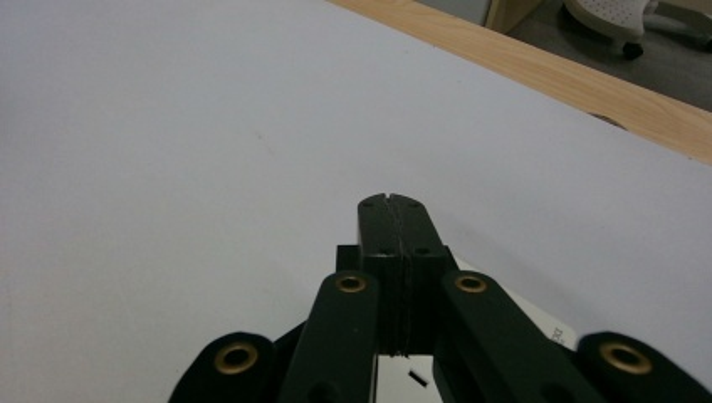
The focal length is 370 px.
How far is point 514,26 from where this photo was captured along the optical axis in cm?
151.8

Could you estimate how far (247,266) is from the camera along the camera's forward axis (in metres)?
0.190

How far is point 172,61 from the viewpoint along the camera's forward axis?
1.006ft

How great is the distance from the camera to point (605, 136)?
9.75 inches

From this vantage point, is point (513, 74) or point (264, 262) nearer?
point (264, 262)

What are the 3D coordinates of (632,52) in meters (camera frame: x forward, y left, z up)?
(1.385, -1.059, 0.568)

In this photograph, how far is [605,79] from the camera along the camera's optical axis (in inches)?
12.65

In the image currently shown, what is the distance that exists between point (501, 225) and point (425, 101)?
115 mm

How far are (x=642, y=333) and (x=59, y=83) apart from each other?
418 mm

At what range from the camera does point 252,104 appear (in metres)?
0.270

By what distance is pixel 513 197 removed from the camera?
0.218 metres

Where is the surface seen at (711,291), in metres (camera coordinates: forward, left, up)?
(0.182, -0.178, -0.045)

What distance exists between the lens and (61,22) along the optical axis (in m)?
0.346

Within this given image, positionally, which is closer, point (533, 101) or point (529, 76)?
point (533, 101)

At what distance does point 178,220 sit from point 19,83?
0.211 meters

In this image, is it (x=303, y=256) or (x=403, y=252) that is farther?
(x=303, y=256)

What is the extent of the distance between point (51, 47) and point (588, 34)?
5.865ft

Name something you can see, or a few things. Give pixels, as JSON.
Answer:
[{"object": "strip", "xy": [554, 331]}]
